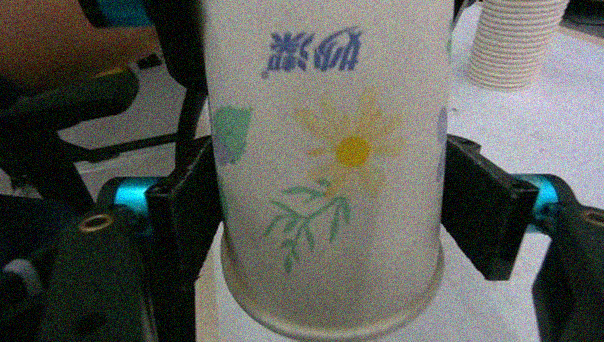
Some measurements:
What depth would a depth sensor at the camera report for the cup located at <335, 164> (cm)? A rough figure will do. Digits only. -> 7
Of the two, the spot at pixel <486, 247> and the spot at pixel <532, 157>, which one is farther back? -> spot at pixel <532, 157>
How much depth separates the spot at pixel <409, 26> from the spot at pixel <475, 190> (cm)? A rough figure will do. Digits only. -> 2
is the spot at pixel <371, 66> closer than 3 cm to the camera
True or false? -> false
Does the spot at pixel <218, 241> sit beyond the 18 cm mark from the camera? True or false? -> true
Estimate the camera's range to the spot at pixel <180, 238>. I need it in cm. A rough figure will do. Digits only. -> 8
